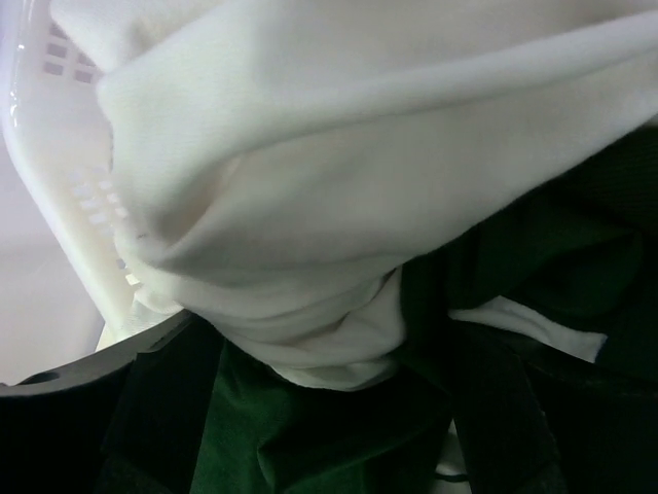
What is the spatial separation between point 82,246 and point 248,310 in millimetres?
158

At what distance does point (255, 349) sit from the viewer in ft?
0.38

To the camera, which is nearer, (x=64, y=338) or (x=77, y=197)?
(x=77, y=197)

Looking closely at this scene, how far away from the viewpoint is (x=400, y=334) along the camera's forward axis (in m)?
0.11

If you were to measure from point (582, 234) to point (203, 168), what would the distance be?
0.08 m

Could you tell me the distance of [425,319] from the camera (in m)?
0.10

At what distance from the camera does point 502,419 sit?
90mm

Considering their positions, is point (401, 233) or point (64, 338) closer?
point (401, 233)

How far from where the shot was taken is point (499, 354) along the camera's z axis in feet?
0.30

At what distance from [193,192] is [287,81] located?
0.03 m

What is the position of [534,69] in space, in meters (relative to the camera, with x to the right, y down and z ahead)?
(0.030, -0.028, 0.060)

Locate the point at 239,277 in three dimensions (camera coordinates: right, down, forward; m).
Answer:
(-0.021, 0.006, 0.088)

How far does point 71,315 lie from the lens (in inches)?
15.23

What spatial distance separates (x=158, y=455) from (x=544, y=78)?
0.355 feet

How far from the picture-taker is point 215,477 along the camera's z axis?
0.495ft

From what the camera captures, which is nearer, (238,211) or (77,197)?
(238,211)

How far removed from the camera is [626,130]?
0.217ft
